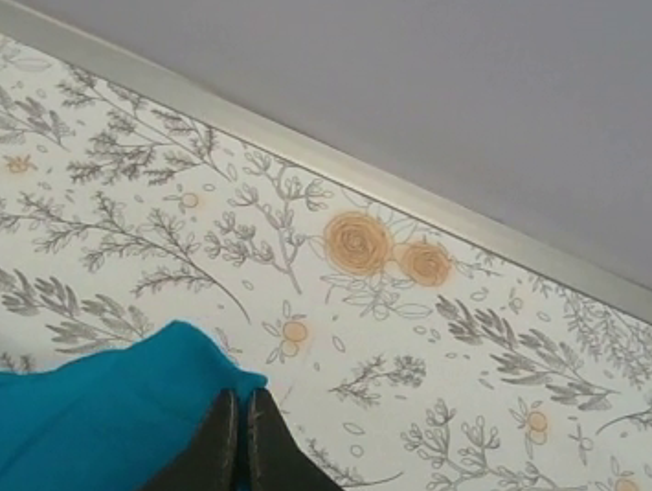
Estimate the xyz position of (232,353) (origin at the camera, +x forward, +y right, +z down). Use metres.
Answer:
(0.367, -0.048, 0.056)

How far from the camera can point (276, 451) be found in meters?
0.106

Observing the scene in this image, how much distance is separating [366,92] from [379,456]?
19.7 cm

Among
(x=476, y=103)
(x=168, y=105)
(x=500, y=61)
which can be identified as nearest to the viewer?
(x=500, y=61)

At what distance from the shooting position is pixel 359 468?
0.357m

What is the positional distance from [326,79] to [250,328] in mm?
146

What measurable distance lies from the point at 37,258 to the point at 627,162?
0.308 m

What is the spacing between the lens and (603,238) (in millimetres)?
445

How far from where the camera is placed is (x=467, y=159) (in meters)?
0.429

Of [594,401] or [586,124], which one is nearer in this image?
[586,124]

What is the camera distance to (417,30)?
1.193 ft

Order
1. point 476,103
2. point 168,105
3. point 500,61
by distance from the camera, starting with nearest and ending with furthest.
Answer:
point 500,61 < point 476,103 < point 168,105

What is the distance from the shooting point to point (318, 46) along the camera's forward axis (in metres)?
0.395

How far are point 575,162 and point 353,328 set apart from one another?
5.76 inches

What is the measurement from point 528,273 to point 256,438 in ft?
1.129

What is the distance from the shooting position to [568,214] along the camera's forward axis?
439 millimetres

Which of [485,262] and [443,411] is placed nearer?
[443,411]

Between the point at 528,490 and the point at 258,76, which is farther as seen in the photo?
the point at 258,76

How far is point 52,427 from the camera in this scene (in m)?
0.305

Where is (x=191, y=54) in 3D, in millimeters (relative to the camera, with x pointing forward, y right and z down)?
(431, -80, -112)

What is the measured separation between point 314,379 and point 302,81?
0.554 ft

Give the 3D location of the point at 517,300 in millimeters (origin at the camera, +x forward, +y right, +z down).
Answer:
(420, 107, 32)

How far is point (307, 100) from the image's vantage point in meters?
0.431
